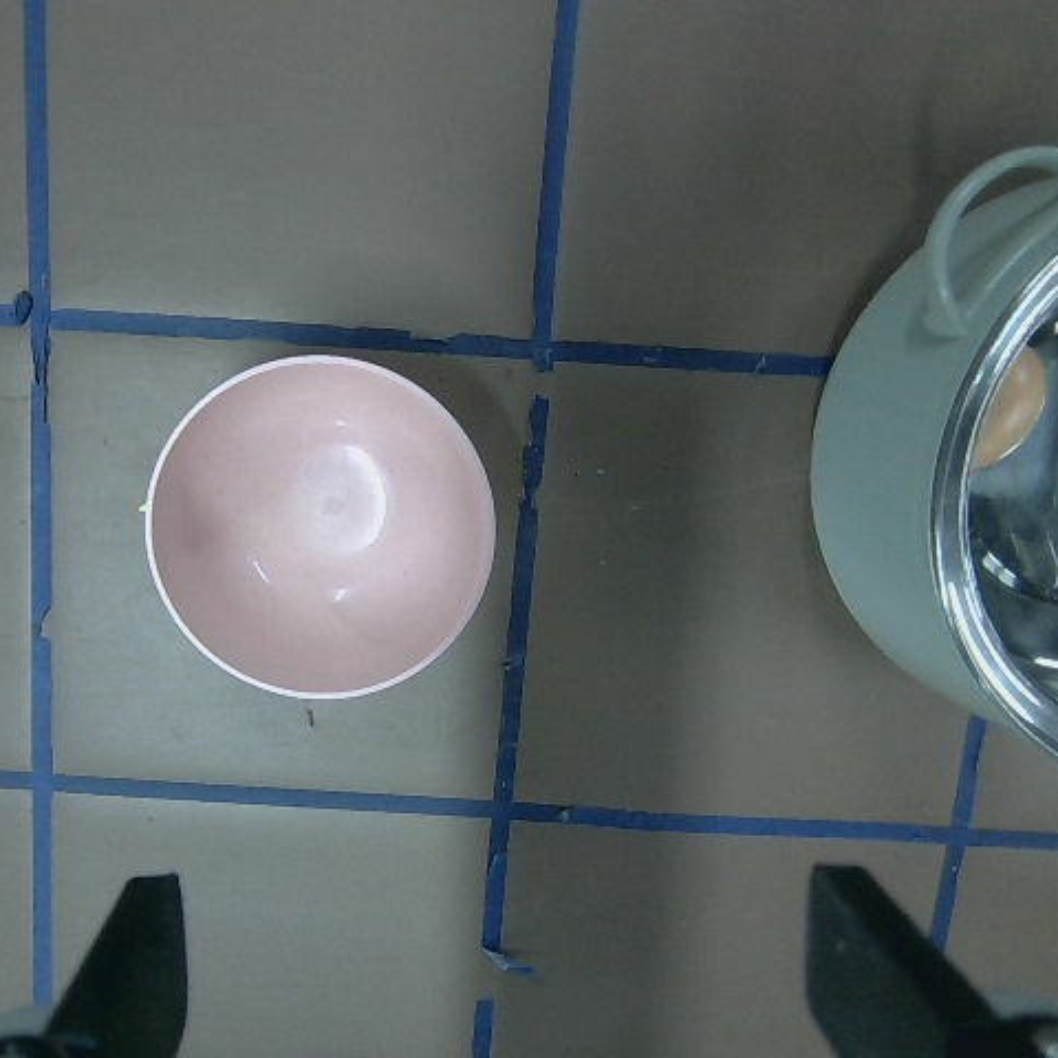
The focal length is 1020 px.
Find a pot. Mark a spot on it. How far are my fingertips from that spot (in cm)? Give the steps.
Where the fingertips would meet: at (488, 899), depth ≈ 16.0 cm
Pot: at (878, 508), depth ≈ 40.7 cm
Forward = object depth − fingertip depth = 40.7 − 16.0 = 24.7 cm
Right of the fingertips ≈ 17.4 cm
Down from the fingertips ≈ -6.7 cm
Straight-line distance = √(forward² + right² + down²) = √(24.7² + 17.4² + (-6.7)²) = 30.9 cm
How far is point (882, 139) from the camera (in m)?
0.467
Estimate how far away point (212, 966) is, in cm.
55.0
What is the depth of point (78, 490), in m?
0.501
